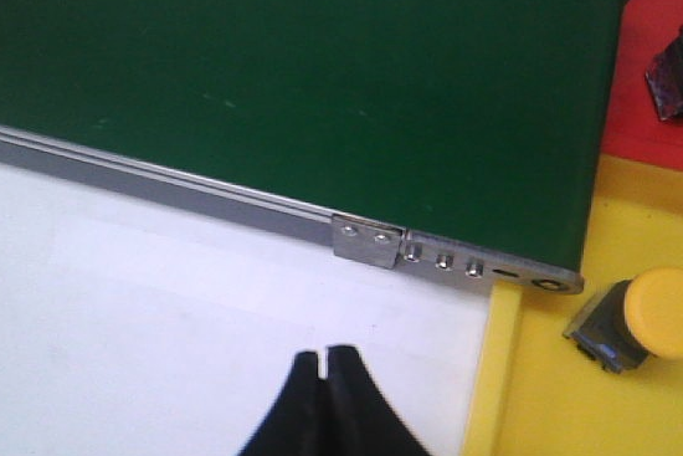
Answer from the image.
Operator: please estimate depth for the yellow button located at [671, 307]
Robot: 253mm
Operator: How much should the hand move in the plane normal to the approach direction to point right at the yellow tray located at [583, 452]?
Robot: right: 126mm / down: 140mm
Operator: Is the yellow tray located at [583, 452] beyond where the jaws end up after a 240mm advance along their pointing direction? Yes or no?
Robot: no
Operator: Left or right of the gripper: the yellow button located at [671, 307]?
Robot: right
